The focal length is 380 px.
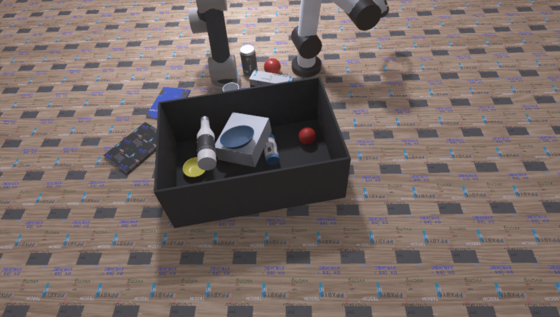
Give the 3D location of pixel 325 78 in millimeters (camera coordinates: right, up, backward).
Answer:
(210, 364, -1727)

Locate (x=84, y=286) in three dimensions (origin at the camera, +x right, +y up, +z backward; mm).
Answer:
(-611, -401, -1179)

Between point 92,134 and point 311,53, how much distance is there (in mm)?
998

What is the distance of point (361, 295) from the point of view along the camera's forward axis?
1112mm

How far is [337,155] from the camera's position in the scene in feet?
4.26

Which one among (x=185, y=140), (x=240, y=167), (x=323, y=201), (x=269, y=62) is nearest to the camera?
(x=323, y=201)

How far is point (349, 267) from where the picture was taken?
3.830 feet

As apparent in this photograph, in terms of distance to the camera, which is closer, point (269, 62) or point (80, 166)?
point (80, 166)

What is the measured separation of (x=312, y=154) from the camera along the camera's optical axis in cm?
145.0

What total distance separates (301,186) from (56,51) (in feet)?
5.26

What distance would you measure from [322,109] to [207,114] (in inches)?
17.23

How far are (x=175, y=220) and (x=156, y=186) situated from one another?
175 mm

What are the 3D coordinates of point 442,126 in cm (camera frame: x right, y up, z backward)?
(64.8, 12.8, -150.5)

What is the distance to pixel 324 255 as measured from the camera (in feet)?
3.92

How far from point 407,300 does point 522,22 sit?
161.1cm

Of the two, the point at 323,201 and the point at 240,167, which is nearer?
the point at 323,201

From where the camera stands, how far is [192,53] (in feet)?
6.28

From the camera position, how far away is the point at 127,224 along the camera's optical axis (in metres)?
1.31

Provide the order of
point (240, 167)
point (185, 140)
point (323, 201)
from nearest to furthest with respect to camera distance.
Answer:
point (323, 201) → point (240, 167) → point (185, 140)

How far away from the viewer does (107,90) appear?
177.0cm

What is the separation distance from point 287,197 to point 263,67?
73.7 centimetres

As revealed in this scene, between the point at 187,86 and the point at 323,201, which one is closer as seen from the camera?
the point at 323,201

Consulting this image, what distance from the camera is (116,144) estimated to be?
1528mm
